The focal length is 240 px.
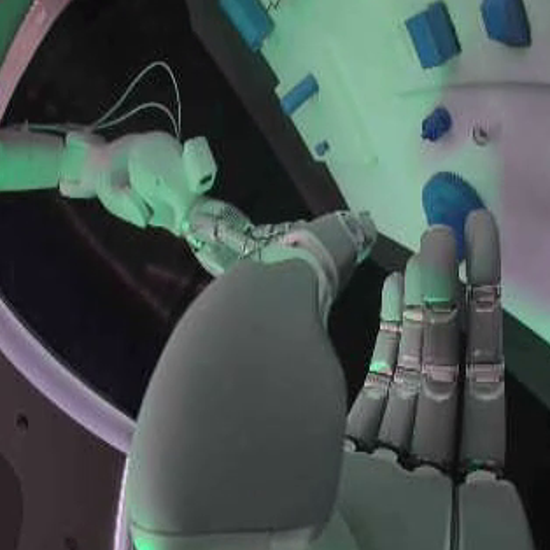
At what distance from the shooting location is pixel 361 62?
0.141 metres

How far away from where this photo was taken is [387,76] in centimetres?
12.8

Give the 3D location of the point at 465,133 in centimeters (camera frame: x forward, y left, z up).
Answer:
(10.0, -10.4, 7.1)

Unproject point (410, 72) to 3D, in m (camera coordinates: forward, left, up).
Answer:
(0.109, -0.074, 0.100)

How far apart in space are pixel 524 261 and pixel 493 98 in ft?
0.303

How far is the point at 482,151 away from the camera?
95 millimetres

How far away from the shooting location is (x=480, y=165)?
4.01 inches

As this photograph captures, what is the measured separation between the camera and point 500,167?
88mm

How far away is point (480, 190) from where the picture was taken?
112mm

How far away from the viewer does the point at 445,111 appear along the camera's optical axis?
104mm

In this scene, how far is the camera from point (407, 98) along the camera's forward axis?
0.412 ft

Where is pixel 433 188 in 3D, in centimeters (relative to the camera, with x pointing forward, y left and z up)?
(14.2, -11.1, 5.4)

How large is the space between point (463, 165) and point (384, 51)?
7.8cm

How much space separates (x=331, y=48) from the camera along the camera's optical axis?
160 millimetres
